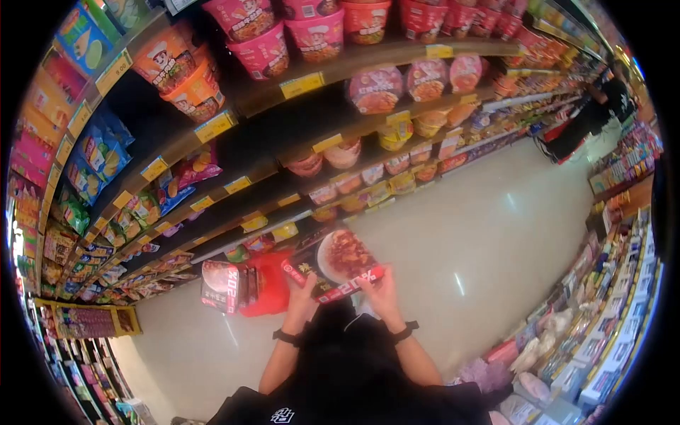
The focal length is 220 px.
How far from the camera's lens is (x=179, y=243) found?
894mm

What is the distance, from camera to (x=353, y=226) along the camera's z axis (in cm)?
149.3

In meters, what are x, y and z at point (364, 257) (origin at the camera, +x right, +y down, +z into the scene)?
(0.053, 0.099, 0.428)

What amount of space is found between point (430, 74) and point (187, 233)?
1.221 meters

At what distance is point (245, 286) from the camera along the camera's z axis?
0.701 metres

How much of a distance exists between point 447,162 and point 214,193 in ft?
4.474

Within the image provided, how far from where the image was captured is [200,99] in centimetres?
31.3

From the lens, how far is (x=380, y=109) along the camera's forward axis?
600 mm

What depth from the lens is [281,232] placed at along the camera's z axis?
1304 millimetres

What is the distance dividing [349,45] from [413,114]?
0.428 meters

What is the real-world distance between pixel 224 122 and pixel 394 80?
0.457m

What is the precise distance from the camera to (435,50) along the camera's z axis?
38.0 centimetres

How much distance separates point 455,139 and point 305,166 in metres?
0.842

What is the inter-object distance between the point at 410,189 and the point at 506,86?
923 millimetres

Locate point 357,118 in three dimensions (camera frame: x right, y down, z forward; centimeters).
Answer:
(6.1, -28.4, 64.7)

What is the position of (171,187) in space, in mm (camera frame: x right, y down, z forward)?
(-554, -66, 563)

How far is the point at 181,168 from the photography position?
0.561m

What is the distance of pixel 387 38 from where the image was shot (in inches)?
14.37

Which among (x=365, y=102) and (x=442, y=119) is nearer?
(x=365, y=102)
